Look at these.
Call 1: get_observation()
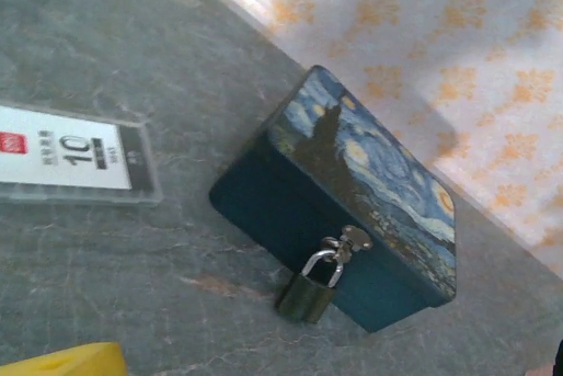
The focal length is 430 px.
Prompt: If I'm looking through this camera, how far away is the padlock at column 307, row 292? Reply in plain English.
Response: The distance between the lens and the padlock at column 307, row 292 is 27.7 cm.

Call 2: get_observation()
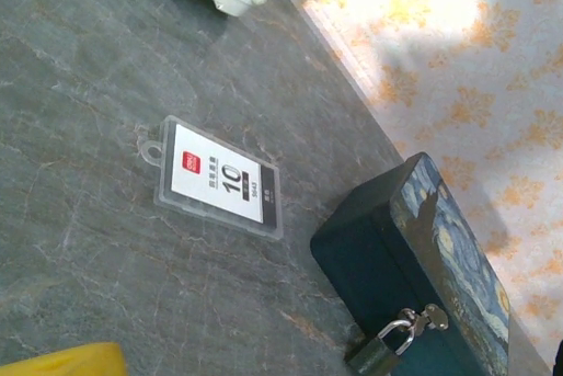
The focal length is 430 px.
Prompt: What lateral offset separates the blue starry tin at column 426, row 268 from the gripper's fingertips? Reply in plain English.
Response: With respect to the gripper tips, the lateral displacement of the blue starry tin at column 426, row 268 is 5.9 cm to the right.

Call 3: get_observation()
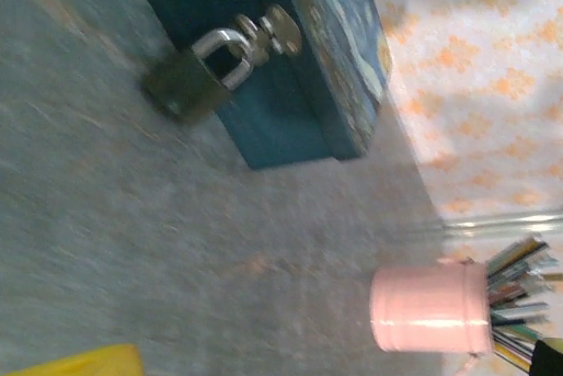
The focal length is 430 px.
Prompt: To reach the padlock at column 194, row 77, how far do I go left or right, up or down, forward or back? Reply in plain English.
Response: Relative to the jaws and in their own frame, the padlock at column 194, row 77 is 6.8 cm to the left, 3.7 cm up and 13.6 cm forward.

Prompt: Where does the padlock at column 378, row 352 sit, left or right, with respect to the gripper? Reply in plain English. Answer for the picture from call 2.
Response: Relative to my fingers, the padlock at column 378, row 352 is on my right.

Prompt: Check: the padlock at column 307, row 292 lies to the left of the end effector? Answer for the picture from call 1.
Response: yes

